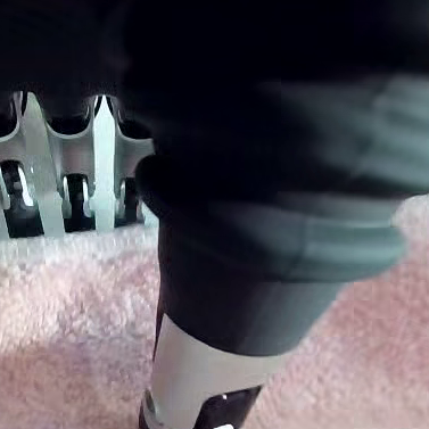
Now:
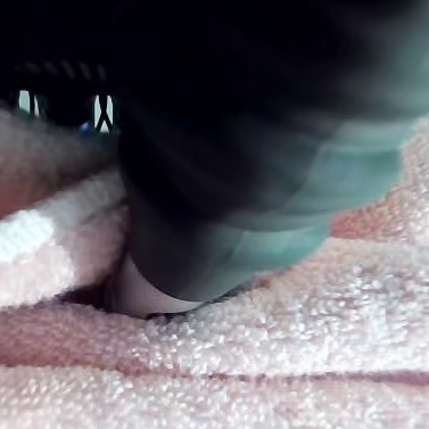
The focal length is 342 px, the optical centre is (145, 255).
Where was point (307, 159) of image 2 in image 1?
out of view
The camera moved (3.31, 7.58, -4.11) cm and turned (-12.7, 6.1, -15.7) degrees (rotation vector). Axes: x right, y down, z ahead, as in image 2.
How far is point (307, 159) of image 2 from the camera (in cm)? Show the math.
Match in image 1: out of view, so can't triangulate
Depth ~ 6.0 cm
